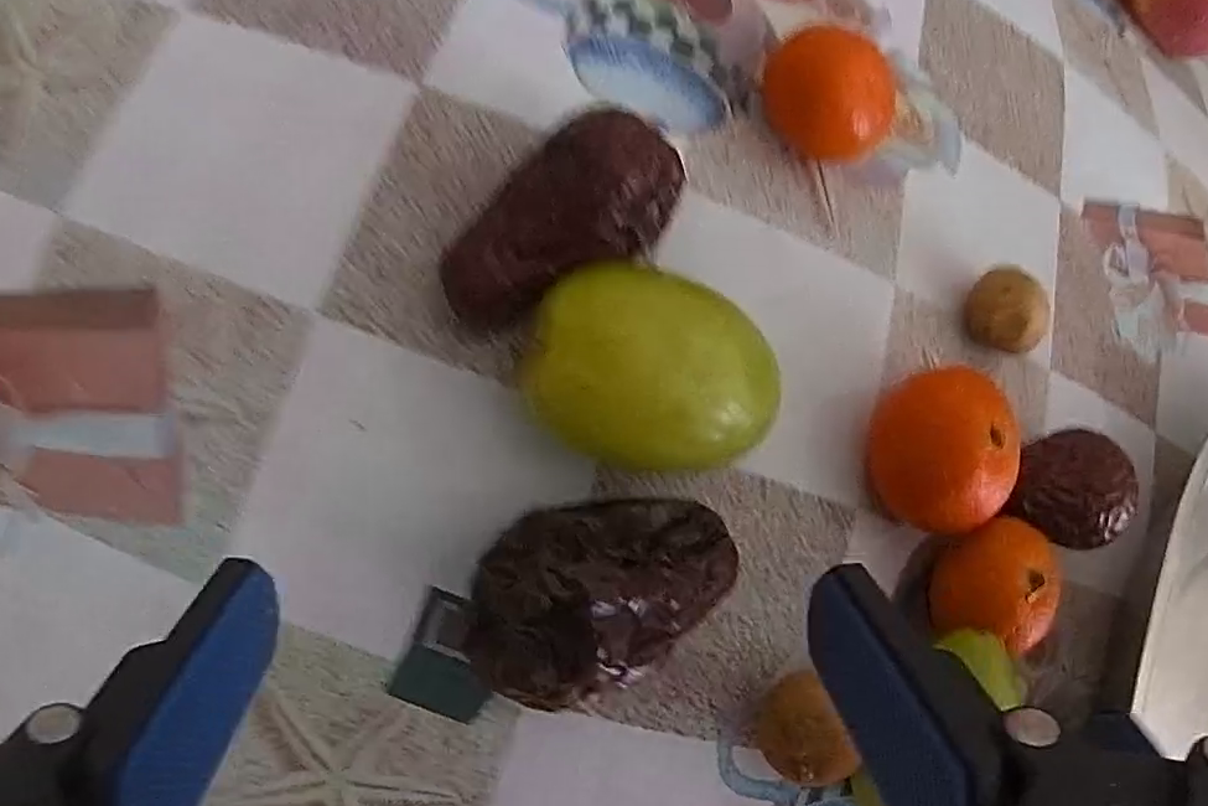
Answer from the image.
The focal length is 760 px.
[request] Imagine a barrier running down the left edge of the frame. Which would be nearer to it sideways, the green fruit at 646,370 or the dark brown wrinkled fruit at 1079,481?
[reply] The green fruit
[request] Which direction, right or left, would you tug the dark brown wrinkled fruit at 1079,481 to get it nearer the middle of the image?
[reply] Left
